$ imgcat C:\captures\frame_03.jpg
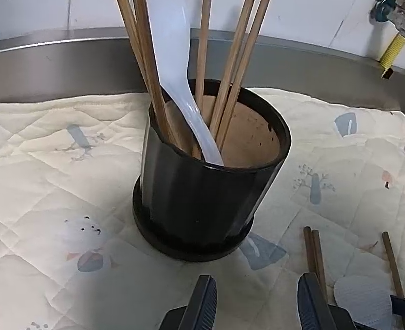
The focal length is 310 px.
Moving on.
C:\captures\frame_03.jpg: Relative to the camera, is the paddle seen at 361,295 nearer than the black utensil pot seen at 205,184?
No.
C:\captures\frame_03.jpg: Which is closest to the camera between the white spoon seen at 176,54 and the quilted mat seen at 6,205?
white spoon
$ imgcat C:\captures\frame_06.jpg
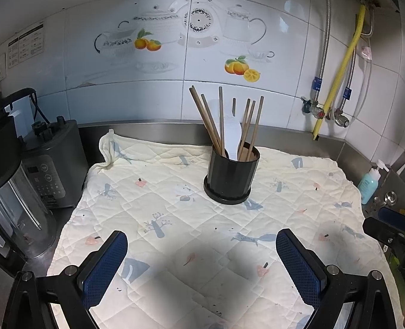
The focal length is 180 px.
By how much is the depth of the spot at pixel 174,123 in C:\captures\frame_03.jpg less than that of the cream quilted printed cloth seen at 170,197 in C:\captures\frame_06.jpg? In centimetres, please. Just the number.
16.8
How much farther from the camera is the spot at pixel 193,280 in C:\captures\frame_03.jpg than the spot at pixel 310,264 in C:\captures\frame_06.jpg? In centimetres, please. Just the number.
17.1
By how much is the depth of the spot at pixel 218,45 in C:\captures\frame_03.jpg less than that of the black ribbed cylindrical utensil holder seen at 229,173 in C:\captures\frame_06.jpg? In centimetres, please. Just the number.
4.9
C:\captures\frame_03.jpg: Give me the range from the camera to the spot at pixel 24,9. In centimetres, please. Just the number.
22.6
